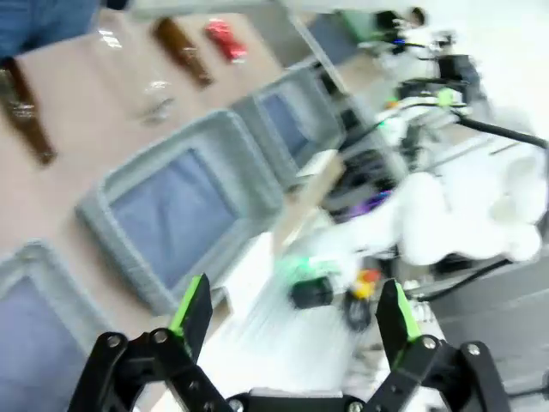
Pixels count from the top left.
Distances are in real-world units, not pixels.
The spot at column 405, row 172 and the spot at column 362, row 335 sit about 118.0 centimetres from each other.
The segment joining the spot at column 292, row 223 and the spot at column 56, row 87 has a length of 55.6 centimetres.
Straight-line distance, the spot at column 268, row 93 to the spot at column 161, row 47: 28.9 centimetres.
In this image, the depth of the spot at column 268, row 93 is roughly 74.9 centimetres.
